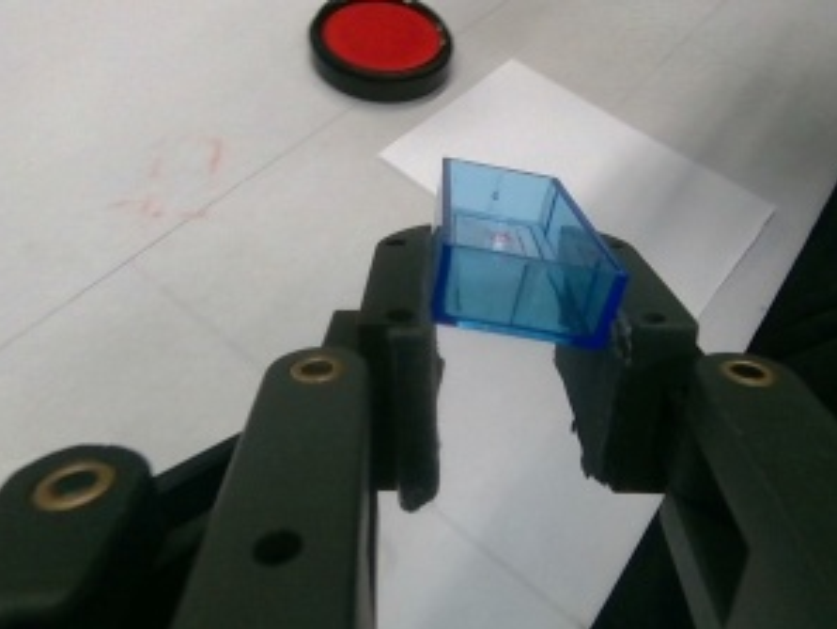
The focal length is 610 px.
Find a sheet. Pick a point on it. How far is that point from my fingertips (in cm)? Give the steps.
Where the fingertips would meet: at (483, 312), depth ≈ 10.8 cm
Sheet: at (621, 181), depth ≈ 27.8 cm
Forward = object depth − fingertip depth = 27.8 − 10.8 = 17.0 cm
Right of the fingertips ≈ 7.0 cm
Down from the fingertips ≈ -6.7 cm
Total distance = √(forward² + right² + down²) = √(17.0² + 7.0² + (-6.7)²) = 19.6 cm
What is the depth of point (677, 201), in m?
0.276
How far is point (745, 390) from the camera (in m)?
0.076
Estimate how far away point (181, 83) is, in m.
0.274
